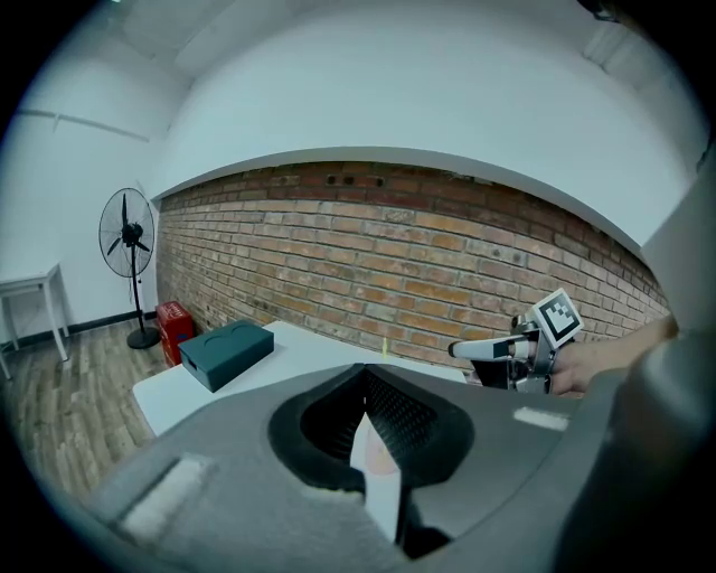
The depth of the spot at (224, 251) exceeds that of the spot at (359, 155) by 33 cm.
The spot at (435, 282) and the spot at (270, 250) sit about 70 cm from each other.
Straight-line distance, the spot at (415, 188) to the spot at (359, 155): 22 cm.
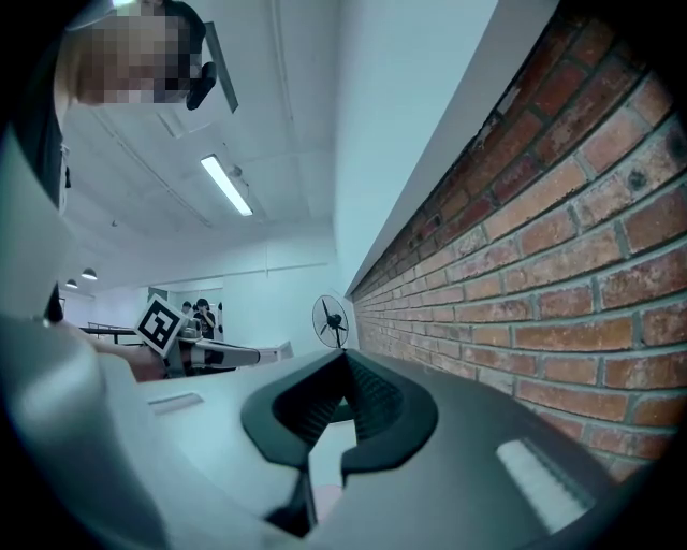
The spot at (216, 173) and the spot at (309, 278) sit about 221 cm from each other.
Straight-line distance, the spot at (465, 323) to the spot at (234, 262): 378 cm.
